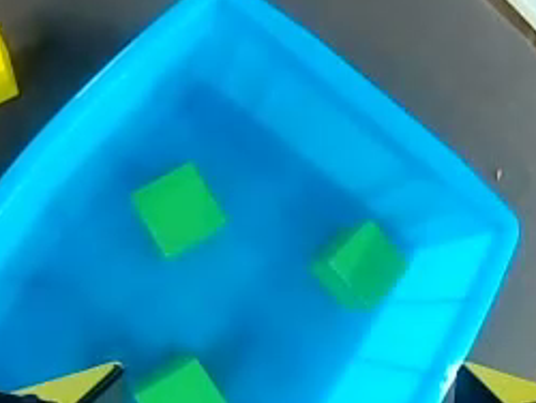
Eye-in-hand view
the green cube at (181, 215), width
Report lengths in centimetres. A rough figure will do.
3
